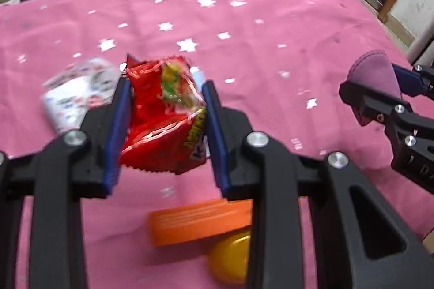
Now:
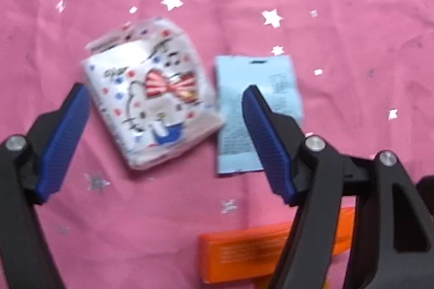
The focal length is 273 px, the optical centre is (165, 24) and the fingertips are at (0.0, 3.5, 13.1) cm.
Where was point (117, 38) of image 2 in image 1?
[64, 76]
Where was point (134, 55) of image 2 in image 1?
[79, 87]
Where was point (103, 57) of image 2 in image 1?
[56, 92]
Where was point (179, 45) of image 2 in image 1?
[110, 75]
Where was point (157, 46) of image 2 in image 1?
[94, 78]
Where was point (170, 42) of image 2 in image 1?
[103, 74]
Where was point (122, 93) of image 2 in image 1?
[71, 115]
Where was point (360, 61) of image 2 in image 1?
[272, 65]
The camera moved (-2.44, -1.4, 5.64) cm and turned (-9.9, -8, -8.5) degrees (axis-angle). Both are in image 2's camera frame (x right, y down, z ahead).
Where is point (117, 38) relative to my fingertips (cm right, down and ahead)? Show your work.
Match in image 1: (64, 76)
Lens distortion: too large to triangulate
Estimated depth ≈ 16.6 cm
Right of the camera = (x − centre x) × depth ÷ focal length = (117 − 165) × 16.6 ÷ 273 = -2.9 cm
Down from the camera = (y − centre y) × depth ÷ focal length = (38 − 24) × 16.6 ÷ 273 = 0.9 cm
From the fingertips = (right, down, depth) − fingertips = (-2.9, 0.9, 16.6) − (0.0, 3.5, 13.1) = (-2.9, -2.6, 3.5) cm
Is that point where the fingertips would close? no
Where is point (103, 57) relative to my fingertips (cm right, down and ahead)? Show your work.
Match in image 1: (56, 92)
Lens distortion: too large to triangulate
Estimated depth ≈ 16.0 cm
Right of the camera = (x − centre x) × depth ÷ focal length = (103 − 165) × 16.0 ÷ 273 = -3.6 cm
Down from the camera = (y − centre y) × depth ÷ focal length = (57 − 24) × 16.0 ÷ 273 = 1.9 cm
From the fingertips = (right, down, depth) − fingertips = (-3.6, 1.9, 16.0) − (0.0, 3.5, 13.1) = (-3.6, -1.6, 2.9) cm
Is that point where the fingertips would close? no
